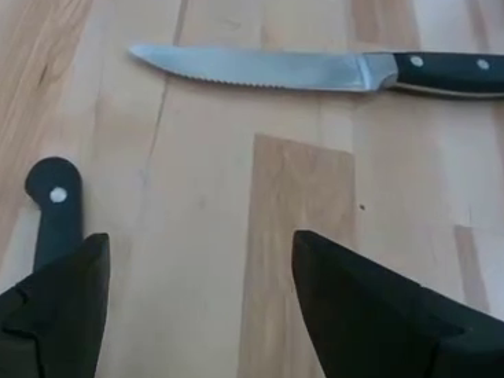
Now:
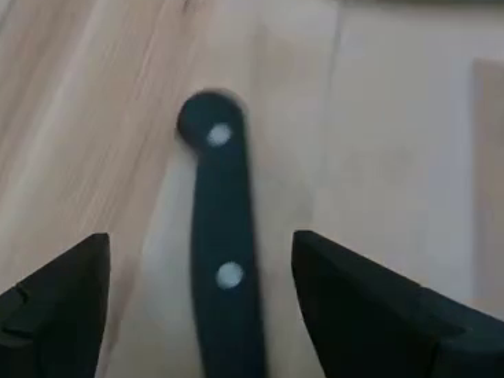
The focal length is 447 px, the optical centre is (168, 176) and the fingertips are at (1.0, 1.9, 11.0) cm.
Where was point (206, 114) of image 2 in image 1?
[50, 176]
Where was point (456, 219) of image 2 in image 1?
[233, 252]
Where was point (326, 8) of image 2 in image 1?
[154, 86]
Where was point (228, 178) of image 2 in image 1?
[64, 228]
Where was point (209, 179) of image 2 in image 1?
[49, 229]
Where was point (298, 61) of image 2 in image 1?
[130, 130]
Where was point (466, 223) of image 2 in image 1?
[239, 255]
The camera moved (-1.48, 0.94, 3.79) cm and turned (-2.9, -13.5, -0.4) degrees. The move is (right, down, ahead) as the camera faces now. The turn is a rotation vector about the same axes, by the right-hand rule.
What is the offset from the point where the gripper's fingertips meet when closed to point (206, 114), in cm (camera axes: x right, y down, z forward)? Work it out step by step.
Same point in image 1: (50, 176)
Lens distortion: small
Corrected for the turn = (50, 176) rotated by (2.9, 13.5, 0.4) degrees = (158, 153)
Disparity in x = 158 - 206 = -48 px
Pixels from centre = 158 - 168 = -10 px
Depth = (focal length * move right - pixels from centre * move ahead) / disparity = (447 * (-1.48) - (-10) * 3.79) / (-48) = (-661.56 - (-37.9)) / (-48) = -623.66 / (-48) = 13.0 cm
Right of the camera = (x - centre x) * depth / focal length = (206 - 168) * 13.0 / 447 = 1.1 cm
Down from the camera = (y - centre y) * depth / focal length = (114 - 176) * 13.0 / 447 = -1.8 cm
Offset = (right, down, depth) - fingertips = (1.1, -1.8, 13.0) - (1.0, 1.9, 11.0) = (0.1, -3.7, 2.0) cm
Between the fingers? no
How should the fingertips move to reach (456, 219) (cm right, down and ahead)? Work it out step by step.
Same point in image 1: (233, 252)
Lens distortion: small
Corrected for the turn = (233, 252) rotated by (2.9, 13.5, 0.4) degrees = (345, 234)
Disparity in x = 345 - 456 = -111 px
Pixels from centre = 345 - 168 = 177 px
Depth = (focal length * move right - pixels from centre * move ahead) / disparity = (447 * (-1.48) - 177 * 3.79) / (-111) = (-661.56 - 670.83) / (-111) = -1332.39 / (-111) = 12.0 cm
Right of the camera = (x - centre x) * depth / focal length = (456 - 168) * 12.0 / 447 = 7.7 cm
Down from the camera = (y - centre y) * depth / focal length = (219 - 176) * 12.0 / 447 = 1.2 cm
Offset = (right, down, depth) - fingertips = (7.7, 1.2, 12.0) - (1.0, 1.9, 11.0) = (6.7, -0.7, 1.0) cm
Between the fingers? no
